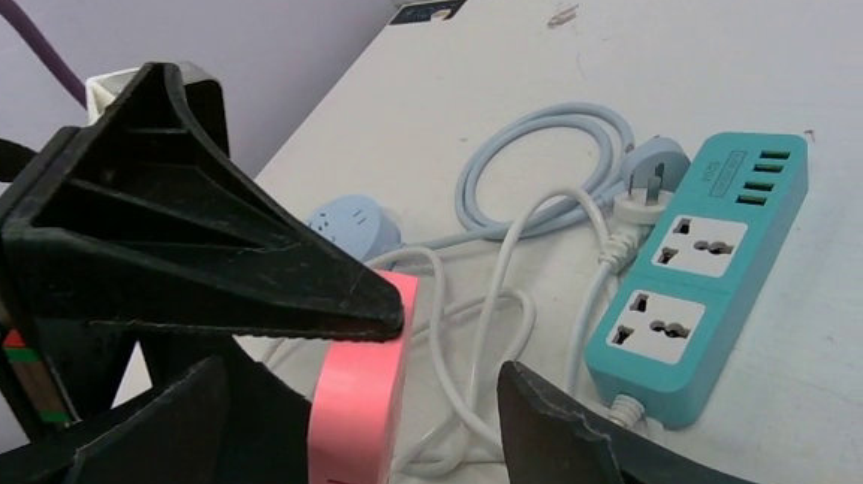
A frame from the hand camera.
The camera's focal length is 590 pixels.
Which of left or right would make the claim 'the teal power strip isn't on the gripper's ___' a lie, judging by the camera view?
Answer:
Right
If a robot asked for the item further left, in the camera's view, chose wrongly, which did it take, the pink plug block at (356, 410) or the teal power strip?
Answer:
The teal power strip
